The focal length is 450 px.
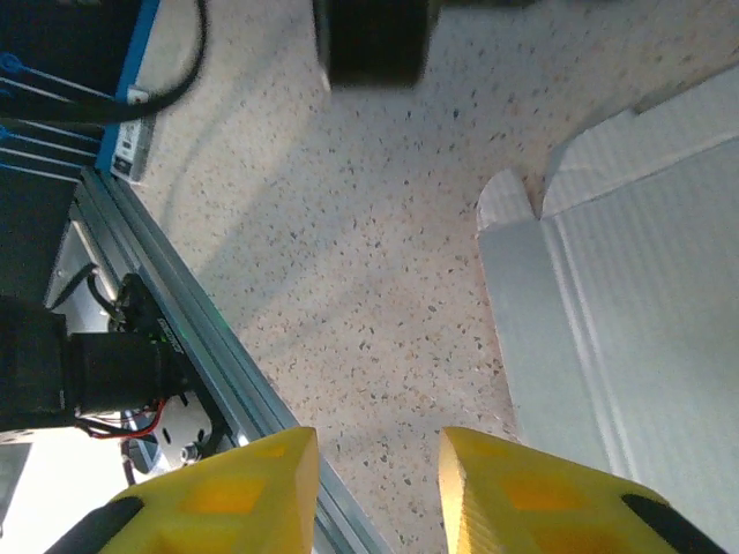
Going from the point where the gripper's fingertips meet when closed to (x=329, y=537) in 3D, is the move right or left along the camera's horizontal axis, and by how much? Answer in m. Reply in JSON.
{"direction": "left", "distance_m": 0.024}

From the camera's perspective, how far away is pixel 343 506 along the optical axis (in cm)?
24.3

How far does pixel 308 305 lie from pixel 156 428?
194mm

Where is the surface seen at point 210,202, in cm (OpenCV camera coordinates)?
(-12.5, -6.2, 35.1)

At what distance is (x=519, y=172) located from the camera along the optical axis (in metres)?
0.19

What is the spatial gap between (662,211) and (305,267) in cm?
18.5

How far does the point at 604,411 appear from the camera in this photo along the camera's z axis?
6.47 inches

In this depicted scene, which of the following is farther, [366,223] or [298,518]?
[366,223]

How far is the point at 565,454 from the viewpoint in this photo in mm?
172

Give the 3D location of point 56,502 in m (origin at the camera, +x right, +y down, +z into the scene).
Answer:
(-0.369, 0.259, 0.524)

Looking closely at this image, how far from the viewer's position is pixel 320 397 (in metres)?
0.26

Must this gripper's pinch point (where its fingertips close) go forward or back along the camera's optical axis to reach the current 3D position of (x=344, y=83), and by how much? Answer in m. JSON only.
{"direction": "back", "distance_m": 0.050}

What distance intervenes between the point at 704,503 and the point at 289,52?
317mm

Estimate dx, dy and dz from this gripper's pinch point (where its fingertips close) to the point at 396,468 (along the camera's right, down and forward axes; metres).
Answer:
(0.011, 0.057, 0.129)

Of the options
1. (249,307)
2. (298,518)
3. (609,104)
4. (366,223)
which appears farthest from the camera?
(249,307)

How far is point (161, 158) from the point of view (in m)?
0.41

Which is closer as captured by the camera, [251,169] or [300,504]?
[300,504]

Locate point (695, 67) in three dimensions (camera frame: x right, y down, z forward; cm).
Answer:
(11.1, -7.3, 15.3)

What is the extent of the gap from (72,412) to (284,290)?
0.17 metres

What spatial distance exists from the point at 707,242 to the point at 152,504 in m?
0.17

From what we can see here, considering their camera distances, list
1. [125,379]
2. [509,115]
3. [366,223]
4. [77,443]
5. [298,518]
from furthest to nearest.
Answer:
[77,443]
[125,379]
[366,223]
[509,115]
[298,518]

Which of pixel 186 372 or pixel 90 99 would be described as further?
pixel 90 99

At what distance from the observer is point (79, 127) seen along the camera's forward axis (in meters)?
0.52

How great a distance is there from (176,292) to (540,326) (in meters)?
0.30

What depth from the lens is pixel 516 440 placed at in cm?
18.5

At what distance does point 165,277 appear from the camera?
389mm

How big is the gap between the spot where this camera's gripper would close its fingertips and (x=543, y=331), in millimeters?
112
